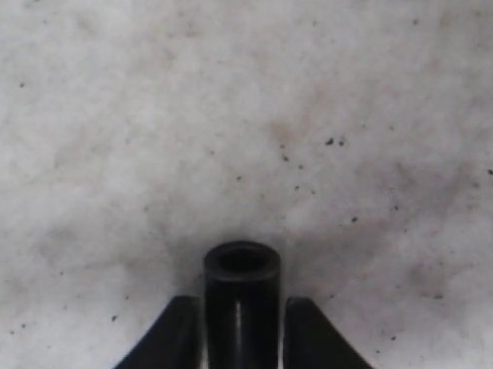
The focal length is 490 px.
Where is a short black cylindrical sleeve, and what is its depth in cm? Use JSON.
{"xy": [243, 316], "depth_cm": 10.6}
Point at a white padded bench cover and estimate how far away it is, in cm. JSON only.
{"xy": [64, 123], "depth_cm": 10.5}
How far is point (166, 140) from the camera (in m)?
0.11
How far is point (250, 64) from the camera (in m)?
0.10
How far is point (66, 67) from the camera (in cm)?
10.1
